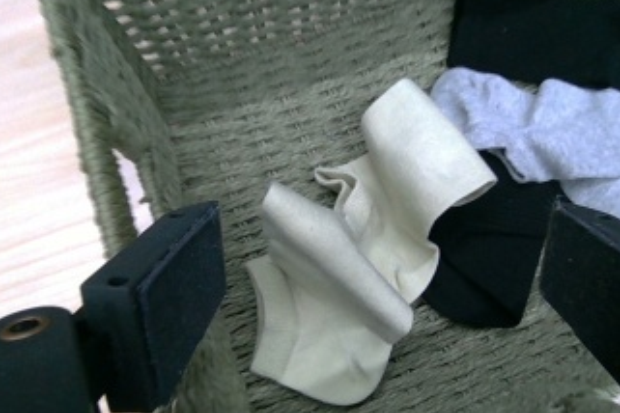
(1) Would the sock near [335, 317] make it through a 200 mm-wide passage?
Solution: yep
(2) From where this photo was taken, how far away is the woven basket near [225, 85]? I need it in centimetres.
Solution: It's about 26.6 cm away.
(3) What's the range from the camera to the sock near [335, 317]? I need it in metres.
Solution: It's roughly 0.233 m from the lens.
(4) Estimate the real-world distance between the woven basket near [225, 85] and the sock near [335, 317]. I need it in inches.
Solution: Roughly 6.3 in.
